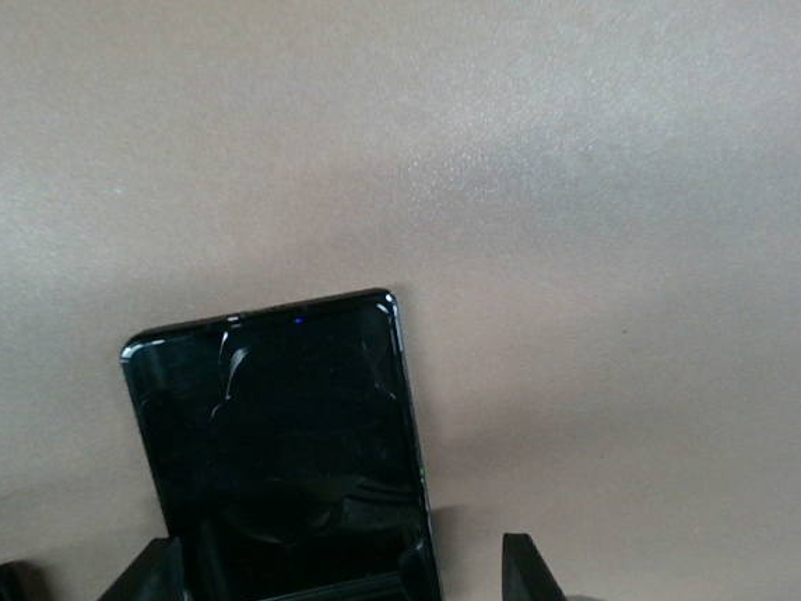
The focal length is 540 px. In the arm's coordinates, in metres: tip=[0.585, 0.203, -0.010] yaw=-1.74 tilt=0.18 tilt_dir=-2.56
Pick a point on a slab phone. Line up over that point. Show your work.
Slab phone: pixel (294, 468)
Where the gripper would land: (345, 546)
Error right in the picture ~ -0.014 m
Error up in the picture ~ 0.032 m
Picture right, in the arm's axes = (cos(yaw), sin(yaw)) = (cos(-1.74), sin(-1.74)) = (-0.168, -0.986)
Picture up, in the arm's axes = (-sin(yaw), cos(yaw)) = (0.986, -0.168)
Move = error right * picture right + error up * picture up = -0.014 * (-0.168, -0.986) + 0.032 * (0.986, -0.168) = (0.034, 0.008) m
Target = tip + move = (0.585, 0.203) + (0.034, 0.008) = (0.619, 0.211) m
Distance to move = sqrt(0.034**2 + 0.008**2) = 0.035 m
Lined up already (within 0.02 m)? 0.035 >= 0.02, so no
